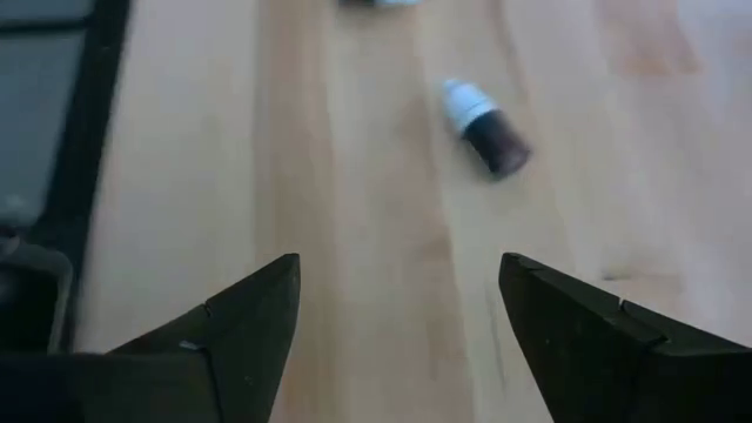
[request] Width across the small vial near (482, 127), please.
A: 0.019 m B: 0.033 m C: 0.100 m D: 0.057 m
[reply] A
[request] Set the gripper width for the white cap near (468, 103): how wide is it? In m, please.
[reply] 0.016 m
